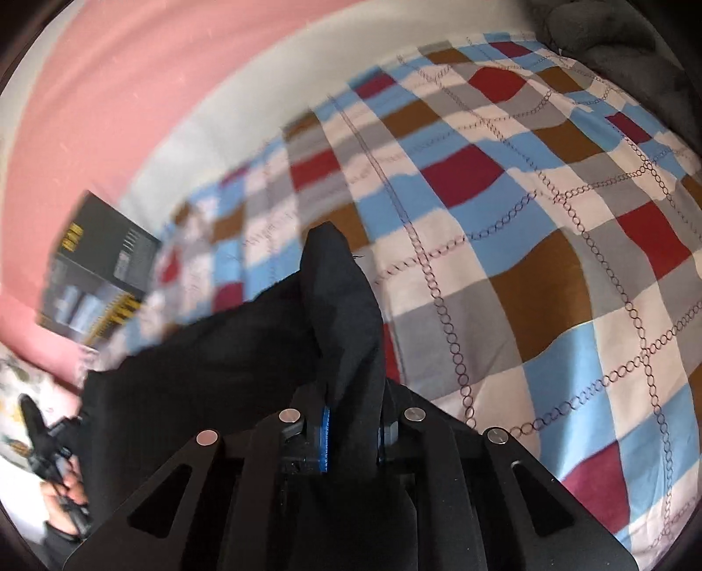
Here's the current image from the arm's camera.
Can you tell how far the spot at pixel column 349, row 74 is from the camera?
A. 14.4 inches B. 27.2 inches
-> A.
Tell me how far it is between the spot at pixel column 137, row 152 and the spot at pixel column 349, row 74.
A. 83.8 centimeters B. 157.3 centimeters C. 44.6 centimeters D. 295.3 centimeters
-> C.
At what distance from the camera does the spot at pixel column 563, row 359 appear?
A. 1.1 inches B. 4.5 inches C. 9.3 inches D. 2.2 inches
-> B.
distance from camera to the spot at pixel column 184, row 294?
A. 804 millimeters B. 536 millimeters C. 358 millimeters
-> C.
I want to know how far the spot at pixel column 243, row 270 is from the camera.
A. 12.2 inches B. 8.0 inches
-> A.
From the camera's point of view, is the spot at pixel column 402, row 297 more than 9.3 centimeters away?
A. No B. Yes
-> B.
